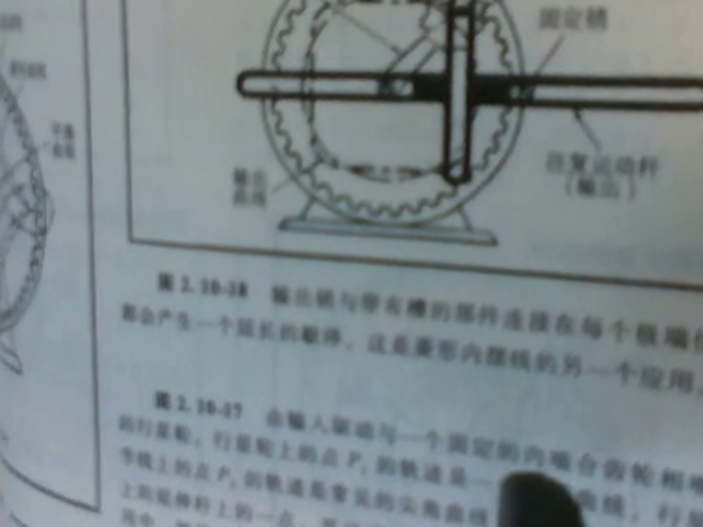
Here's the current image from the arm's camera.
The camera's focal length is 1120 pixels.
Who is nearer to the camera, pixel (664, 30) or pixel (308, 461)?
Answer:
I'd say pixel (664, 30).
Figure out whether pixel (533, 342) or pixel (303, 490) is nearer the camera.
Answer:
Going with pixel (533, 342).
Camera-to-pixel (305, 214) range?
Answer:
Looks like 15.9 centimetres.
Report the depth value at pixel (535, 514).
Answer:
I'd say 10.4 centimetres.
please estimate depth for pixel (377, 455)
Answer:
Depth: 16.0 centimetres.
